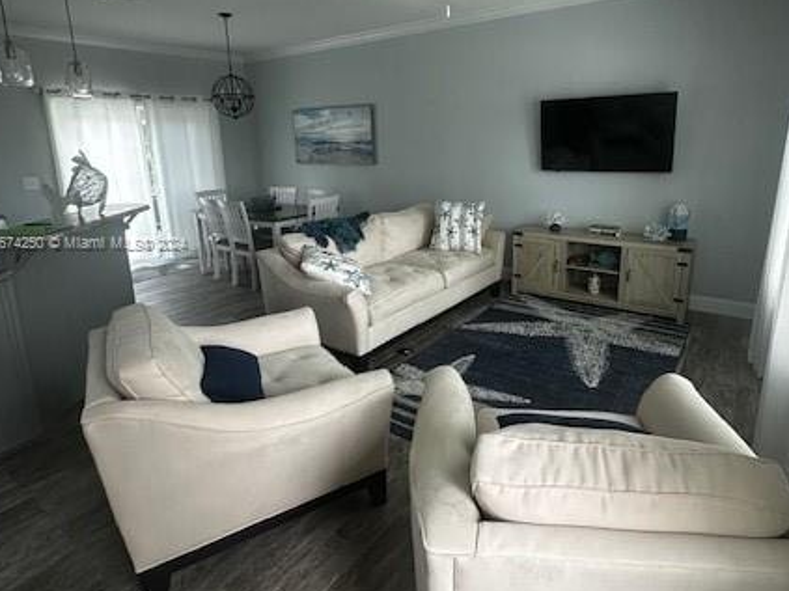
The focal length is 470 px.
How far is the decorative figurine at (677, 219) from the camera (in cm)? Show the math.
Edges: (679, 202), (676, 241)
Real span ≈ 31.6 cm
Span in the image = √((679 − 676)² + (241 − 202)²) = 39 px
Distance = focal length × real span ÷ span in the image = 470 × 31.6 ÷ 39 = 380.8 cm
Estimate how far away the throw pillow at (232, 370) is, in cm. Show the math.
Edges: (200, 379), (262, 379)
Real span ≈ 23.1 cm
Span in the image = 262 − 200 = 62 px
Distance = focal length × real span ÷ span in the image = 470 × 23.1 ÷ 62 = 175.1 cm
